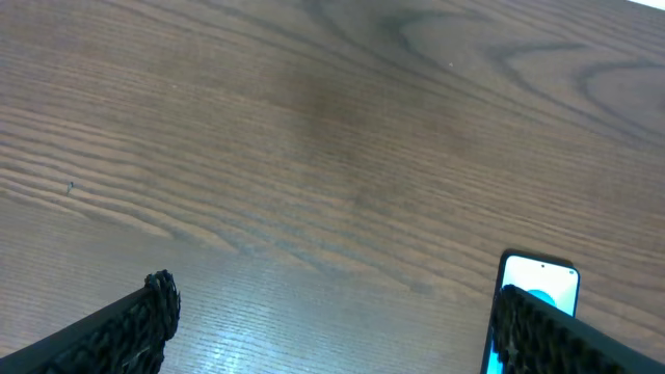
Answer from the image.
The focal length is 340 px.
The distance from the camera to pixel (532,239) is 328 millimetres.
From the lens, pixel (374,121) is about 329 millimetres away.
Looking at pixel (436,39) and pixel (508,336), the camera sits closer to pixel (508,336).
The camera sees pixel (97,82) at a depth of 312 millimetres.
